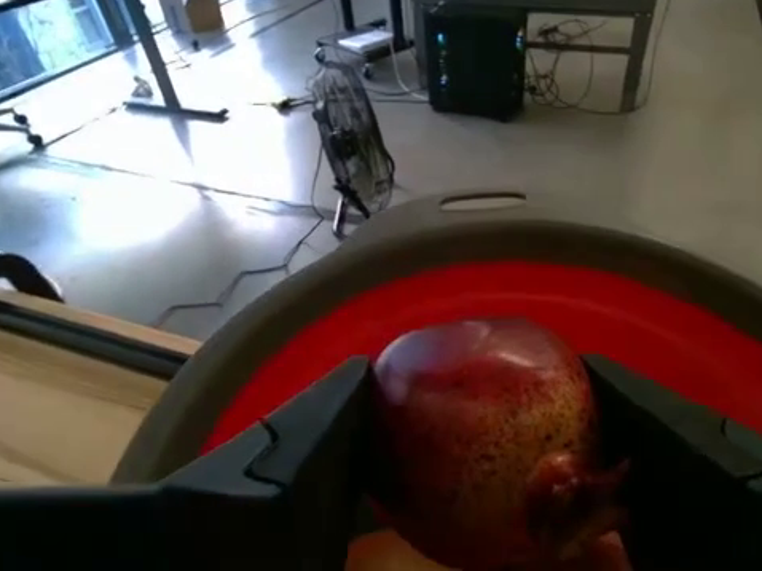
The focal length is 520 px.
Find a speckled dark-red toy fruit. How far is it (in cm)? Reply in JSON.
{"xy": [485, 417], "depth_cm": 8.2}
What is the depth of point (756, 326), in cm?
16.1
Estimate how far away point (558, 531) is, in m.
0.078
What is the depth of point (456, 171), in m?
2.291
